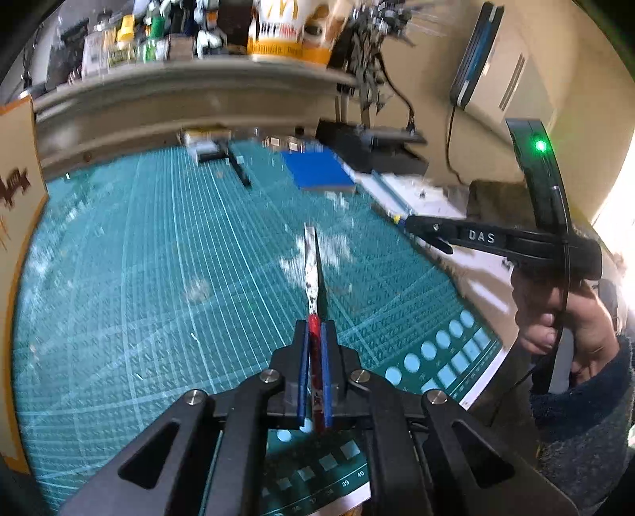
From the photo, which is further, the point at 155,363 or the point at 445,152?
the point at 445,152

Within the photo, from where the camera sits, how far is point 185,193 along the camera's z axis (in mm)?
224

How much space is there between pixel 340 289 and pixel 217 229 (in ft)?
0.38

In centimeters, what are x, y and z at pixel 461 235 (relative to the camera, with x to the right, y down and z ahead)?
(10.9, -2.3, 16.1)

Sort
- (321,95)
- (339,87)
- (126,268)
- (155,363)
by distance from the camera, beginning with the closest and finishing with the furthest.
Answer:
1. (155,363)
2. (126,268)
3. (339,87)
4. (321,95)

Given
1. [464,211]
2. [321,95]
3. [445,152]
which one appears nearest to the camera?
[321,95]

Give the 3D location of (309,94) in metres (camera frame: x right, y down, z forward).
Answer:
(-0.016, -0.360, 0.422)

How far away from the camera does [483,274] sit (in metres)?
0.26

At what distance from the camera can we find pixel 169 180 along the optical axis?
0.23m

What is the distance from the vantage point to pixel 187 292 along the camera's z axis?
0.490 feet

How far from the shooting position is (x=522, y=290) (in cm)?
14.6

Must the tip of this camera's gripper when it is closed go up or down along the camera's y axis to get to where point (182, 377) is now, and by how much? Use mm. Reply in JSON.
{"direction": "down", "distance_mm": 27}

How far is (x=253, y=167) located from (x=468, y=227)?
0.25 meters

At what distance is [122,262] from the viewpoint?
0.15 meters

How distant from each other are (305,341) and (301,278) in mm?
85

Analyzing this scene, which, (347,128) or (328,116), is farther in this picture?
(328,116)

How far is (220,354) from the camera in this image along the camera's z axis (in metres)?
0.13

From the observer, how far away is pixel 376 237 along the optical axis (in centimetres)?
24.3

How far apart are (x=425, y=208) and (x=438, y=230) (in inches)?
6.11

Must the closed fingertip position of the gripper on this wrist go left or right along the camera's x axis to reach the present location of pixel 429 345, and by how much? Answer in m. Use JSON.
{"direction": "right", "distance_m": 0.085}

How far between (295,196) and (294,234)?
66mm

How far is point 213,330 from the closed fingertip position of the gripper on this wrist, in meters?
0.06

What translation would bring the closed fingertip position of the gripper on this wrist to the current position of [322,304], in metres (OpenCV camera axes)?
(0.004, -0.008, 0.040)

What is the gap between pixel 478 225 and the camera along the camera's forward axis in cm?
14.4

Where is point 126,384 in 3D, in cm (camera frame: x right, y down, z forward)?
(-10.8, 6.7, 9.5)

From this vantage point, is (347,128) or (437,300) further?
(347,128)

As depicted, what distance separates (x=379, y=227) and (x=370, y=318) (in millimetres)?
122
